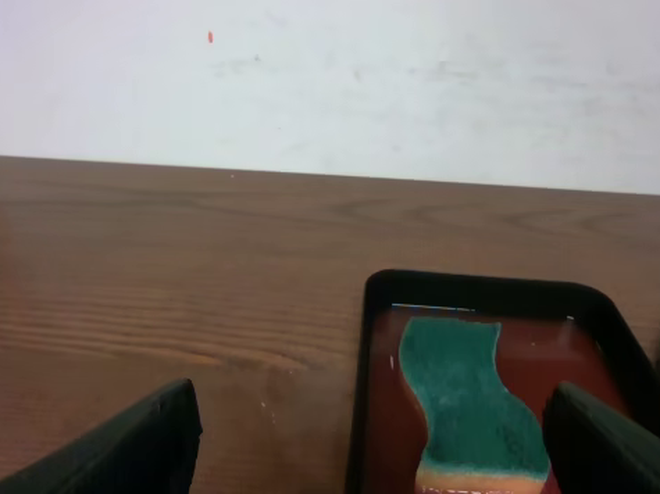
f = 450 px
**Question:** What side-to-side motion aligns the claw with the green sponge? Use centimetres. Digits only. Positive means right.
**Answer:** +5.9

**Question:** What side-to-side motion aligns the claw with the black tray at (523, 299)? Use centimetres. Digits only. Count right as positive.
**Answer:** +12.0

**Question:** Robot, how far forward along the approach axis is the green sponge from your fingertips? Use centimetres. Digits only.
**Answer:** 9.1

**Question:** Find how much the green sponge is above or below the end effector axis, per the wrist camera. Use centimetres. Digits only. Positive means down.
**Answer:** +13.0

**Question:** How far ahead of the fingertips, in the direction they point, is the black tray at (523, 299)? Use centimetres. Digits only.
**Answer:** 23.5

